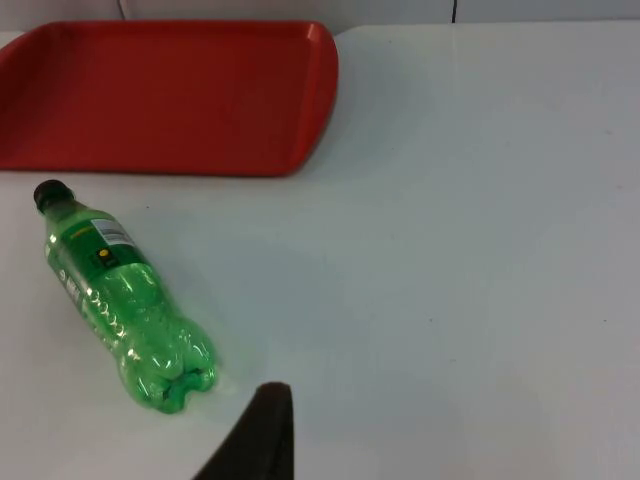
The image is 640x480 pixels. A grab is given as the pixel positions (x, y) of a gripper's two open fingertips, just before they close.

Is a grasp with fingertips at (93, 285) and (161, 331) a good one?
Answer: No

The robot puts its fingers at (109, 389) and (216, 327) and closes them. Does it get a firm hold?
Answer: No

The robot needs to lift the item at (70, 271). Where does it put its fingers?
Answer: [[56, 305], [154, 250]]

